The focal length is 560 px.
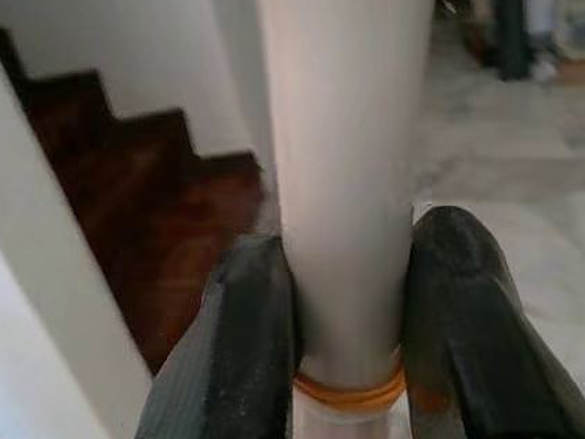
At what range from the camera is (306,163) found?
75 millimetres

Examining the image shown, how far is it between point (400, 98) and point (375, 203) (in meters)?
0.015

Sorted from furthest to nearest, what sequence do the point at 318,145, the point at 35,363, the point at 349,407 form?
the point at 35,363
the point at 349,407
the point at 318,145

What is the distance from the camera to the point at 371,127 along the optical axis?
0.232 feet

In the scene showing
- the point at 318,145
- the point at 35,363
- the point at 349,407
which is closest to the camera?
the point at 318,145

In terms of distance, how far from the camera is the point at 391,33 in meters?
0.065

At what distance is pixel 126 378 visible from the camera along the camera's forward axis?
82.9 cm

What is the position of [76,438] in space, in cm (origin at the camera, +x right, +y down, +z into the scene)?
(-31.1, 31.5, 81.3)

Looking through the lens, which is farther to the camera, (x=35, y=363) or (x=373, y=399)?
(x=35, y=363)

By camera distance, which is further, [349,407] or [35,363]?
[35,363]

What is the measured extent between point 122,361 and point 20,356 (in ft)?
0.452

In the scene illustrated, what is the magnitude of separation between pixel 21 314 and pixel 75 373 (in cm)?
10.9

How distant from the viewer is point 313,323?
89mm

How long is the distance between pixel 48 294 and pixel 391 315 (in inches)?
27.00

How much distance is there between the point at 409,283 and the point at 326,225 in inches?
0.78

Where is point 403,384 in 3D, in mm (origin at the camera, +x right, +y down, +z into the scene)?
(20, 30, 101)

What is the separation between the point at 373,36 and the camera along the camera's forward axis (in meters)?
0.065

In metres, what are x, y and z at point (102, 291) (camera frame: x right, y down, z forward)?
(-0.266, 0.101, 0.794)

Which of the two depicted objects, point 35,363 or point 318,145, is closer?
point 318,145

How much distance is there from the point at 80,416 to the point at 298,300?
2.630 ft

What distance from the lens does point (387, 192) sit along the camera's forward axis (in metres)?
0.077

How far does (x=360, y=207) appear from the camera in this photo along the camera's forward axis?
0.077 m

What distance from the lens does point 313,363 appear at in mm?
95
